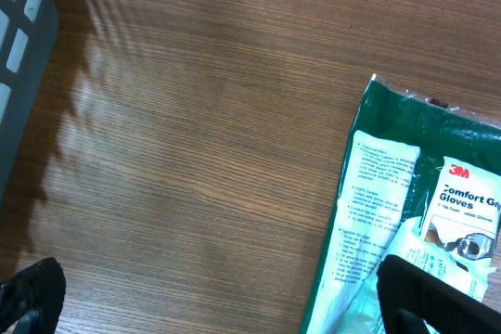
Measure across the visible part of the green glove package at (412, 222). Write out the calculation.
Physical size ≈ 12.8 cm
Edges: (334, 203), (495, 243)
Size in the image = √((495 − 334)² + (243 − 203)²) = 166 px
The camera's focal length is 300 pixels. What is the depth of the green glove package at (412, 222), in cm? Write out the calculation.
Distance = focal length × physical size ÷ size in the image = 300 × 12.8 ÷ 166 = 23.1 cm
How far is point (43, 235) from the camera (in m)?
0.23
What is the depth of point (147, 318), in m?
0.23
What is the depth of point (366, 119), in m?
0.24
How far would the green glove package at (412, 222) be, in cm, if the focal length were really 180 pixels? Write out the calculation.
Distance = focal length × physical size ÷ size in the image = 180 × 12.8 ÷ 166 = 13.9 cm
